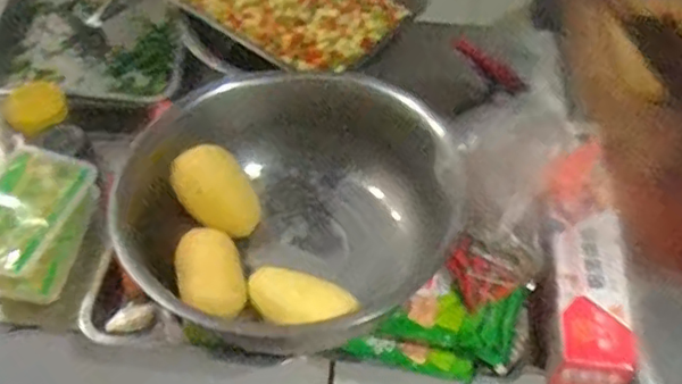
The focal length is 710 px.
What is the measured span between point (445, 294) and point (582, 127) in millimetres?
314

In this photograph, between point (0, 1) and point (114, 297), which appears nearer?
point (114, 297)

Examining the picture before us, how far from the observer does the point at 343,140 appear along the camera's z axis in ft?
2.881

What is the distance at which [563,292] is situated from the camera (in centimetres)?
77.3

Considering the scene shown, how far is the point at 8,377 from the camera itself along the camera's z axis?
0.871 metres

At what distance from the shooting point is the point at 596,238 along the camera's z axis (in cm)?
82.9

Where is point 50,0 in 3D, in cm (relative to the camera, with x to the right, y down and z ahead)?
(-43.8, -28.9, 107.1)

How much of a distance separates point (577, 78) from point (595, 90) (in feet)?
0.097

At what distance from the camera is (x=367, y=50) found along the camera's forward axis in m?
0.937

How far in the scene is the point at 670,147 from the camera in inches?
37.98

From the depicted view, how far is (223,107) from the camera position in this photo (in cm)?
83.9

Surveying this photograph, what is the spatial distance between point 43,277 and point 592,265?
608 mm

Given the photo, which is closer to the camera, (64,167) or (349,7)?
(64,167)

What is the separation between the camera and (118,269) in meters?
0.789

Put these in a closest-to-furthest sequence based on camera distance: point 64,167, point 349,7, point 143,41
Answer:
point 64,167 → point 349,7 → point 143,41

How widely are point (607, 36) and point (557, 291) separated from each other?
18.28 inches

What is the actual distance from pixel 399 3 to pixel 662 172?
16.40 inches

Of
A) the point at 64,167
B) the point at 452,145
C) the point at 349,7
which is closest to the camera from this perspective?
the point at 452,145

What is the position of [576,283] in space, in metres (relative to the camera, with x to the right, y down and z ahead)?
(0.258, 0.100, 0.778)

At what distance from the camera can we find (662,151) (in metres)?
0.963

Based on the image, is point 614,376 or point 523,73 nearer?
point 614,376

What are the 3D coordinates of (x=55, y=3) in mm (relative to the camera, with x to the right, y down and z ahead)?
(-434, -286, 1078)

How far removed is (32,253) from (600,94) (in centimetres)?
76.8
